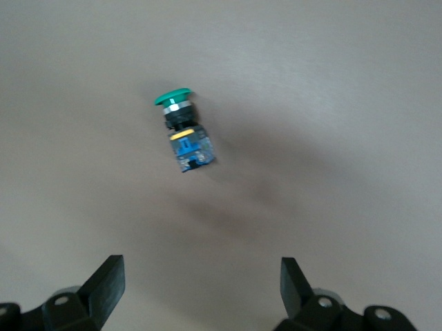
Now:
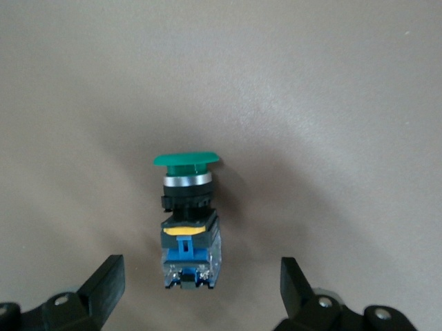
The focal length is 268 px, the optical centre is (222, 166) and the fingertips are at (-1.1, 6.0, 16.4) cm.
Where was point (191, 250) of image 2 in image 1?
[189, 145]
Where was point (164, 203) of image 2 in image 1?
[166, 125]
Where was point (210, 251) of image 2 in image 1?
[201, 143]
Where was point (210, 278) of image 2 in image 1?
[206, 160]
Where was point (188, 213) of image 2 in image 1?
[182, 126]
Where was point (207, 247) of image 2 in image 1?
[197, 141]
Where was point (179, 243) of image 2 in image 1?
[181, 143]
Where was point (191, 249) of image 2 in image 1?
[189, 145]
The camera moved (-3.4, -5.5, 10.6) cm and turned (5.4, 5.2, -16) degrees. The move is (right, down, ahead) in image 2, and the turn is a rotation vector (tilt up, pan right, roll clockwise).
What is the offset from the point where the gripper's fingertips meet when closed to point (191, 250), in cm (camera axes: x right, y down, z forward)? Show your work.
Match in image 1: (189, 145)
Lens distortion: small
Without the rotation = (189, 145) rotated by (-5.4, -5.2, 16) degrees = (168, 158)
Disparity in y = 158 - 250 = -92 px
Pixels from centre = 158 - 166 = -8 px
Depth = (focal length · move down - pixels from centre · move ahead) / disparity = (268 · (-5.5) - (-8) · 10.6) / (-92) = (-1474 - (-84.8)) / (-92) = -1389.2 / (-92) = 15.1 cm
Right of the camera = (x - centre x) · depth / focal length = (191 - 222) · 15.1 / 268 = -1.7 cm
Down from the camera = (y - centre y) · depth / focal length = (250 - 166) · 15.1 / 268 = 4.7 cm
From the fingertips = (right, down, depth) - fingertips = (-1.7, 4.7, 15.1) - (-1.1, 6.0, 16.4) = (-0.6, -1.3, -1.3) cm
Between the fingers? maybe
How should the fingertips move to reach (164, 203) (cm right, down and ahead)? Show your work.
Match in image 1: (166, 125)
Lens distortion: small
Without the rotation = (166, 125) rotated by (-5.4, -5.2, 16) degrees = (151, 132)
Disparity in y = 132 - 203 = -71 px
Pixels from centre = 132 - 166 = -34 px
Depth = (focal length · move down - pixels from centre · move ahead) / disparity = (268 · (-5.5) - (-34) · 10.6) / (-71) = (-1474 - (-360.4)) / (-71) = -1113.6 / (-71) = 15.7 cm
Right of the camera = (x - centre x) · depth / focal length = (164 - 222) · 15.7 / 268 = -3.4 cm
Down from the camera = (y - centre y) · depth / focal length = (203 - 166) · 15.7 / 268 = 2.2 cm
From the fingertips = (right, down, depth) - fingertips = (-3.4, 2.2, 15.7) - (-1.1, 6.0, 16.4) = (-2.3, -3.8, -0.7) cm
Between the fingers? no
